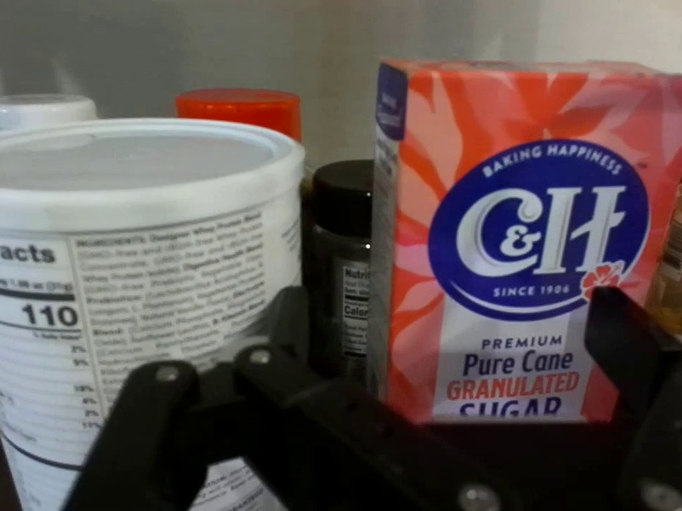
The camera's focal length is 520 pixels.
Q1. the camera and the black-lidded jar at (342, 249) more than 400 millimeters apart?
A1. no

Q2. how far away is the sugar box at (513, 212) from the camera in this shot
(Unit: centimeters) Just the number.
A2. 16.3

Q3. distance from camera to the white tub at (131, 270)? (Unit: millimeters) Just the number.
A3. 121

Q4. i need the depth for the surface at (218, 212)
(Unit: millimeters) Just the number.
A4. 124

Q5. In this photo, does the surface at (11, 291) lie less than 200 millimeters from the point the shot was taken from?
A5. yes

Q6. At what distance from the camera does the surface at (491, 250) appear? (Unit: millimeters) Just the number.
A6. 167

